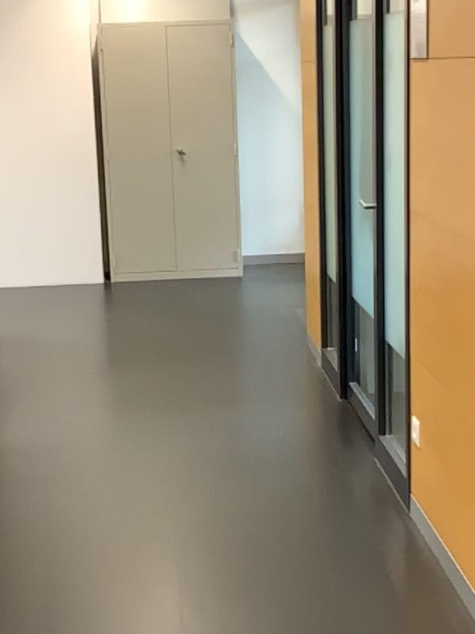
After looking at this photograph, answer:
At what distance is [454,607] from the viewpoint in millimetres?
3688

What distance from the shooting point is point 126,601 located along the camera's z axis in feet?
12.5

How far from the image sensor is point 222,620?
12.1 ft

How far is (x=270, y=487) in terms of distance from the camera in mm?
4740

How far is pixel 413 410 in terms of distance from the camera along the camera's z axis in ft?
14.0

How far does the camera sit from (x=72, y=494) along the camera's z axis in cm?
473

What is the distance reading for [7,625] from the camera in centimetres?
368

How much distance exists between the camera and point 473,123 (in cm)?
359

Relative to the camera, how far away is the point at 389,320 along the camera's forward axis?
4.72 metres
